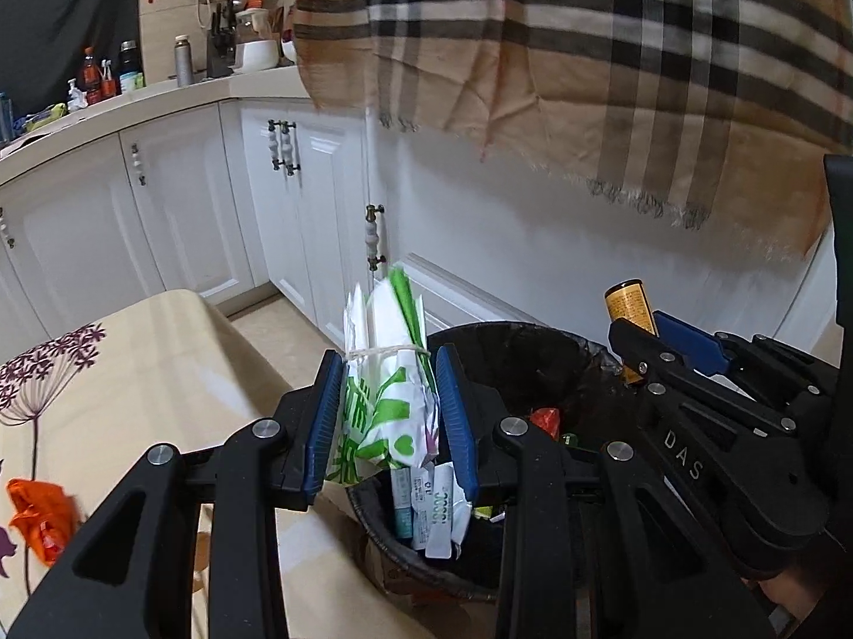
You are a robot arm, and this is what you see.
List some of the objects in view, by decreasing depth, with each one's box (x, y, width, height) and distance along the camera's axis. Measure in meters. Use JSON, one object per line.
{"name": "metal thermos bottle", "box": [174, 35, 20, 52], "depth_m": 1.035}
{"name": "black trash bin", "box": [348, 322, 286, 279], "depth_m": 0.366}
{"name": "orange plastic wrapper", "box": [529, 407, 31, 34], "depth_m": 0.332}

